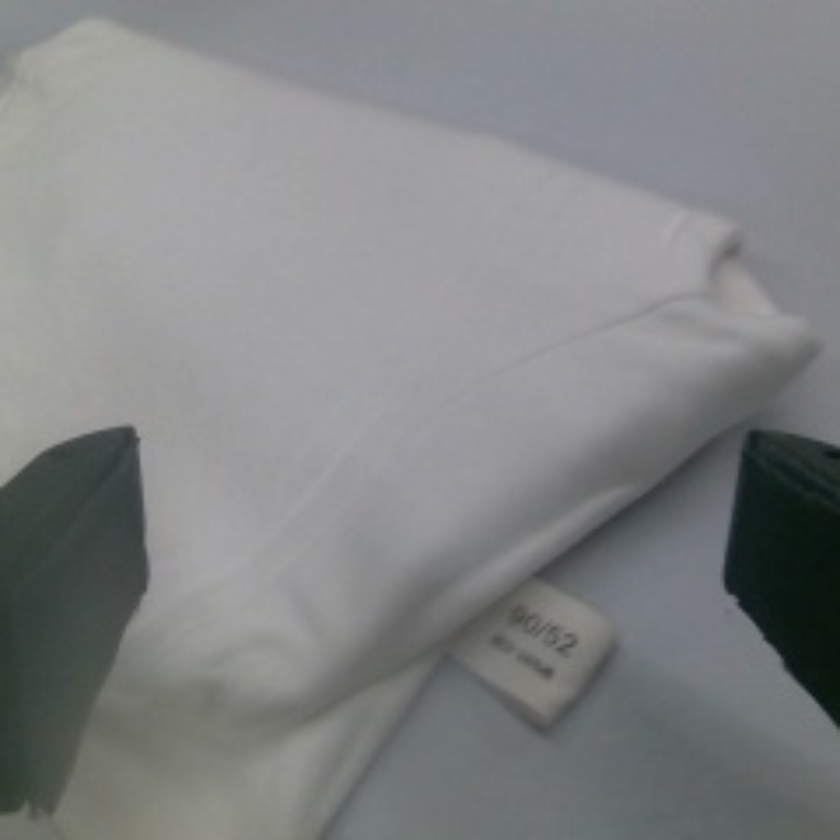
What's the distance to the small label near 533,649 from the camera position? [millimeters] About 133 mm.
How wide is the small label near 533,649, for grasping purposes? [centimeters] About 2.1 cm.
